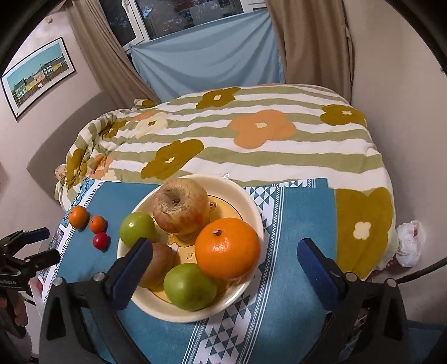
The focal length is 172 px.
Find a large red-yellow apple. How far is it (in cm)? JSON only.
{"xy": [182, 205], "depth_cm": 18.6}
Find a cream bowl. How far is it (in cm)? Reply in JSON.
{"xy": [253, 208], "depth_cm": 19.3}
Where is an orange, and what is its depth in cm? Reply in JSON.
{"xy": [226, 249], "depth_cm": 13.1}
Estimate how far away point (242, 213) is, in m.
0.217
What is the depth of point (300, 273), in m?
0.158
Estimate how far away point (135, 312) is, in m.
0.171
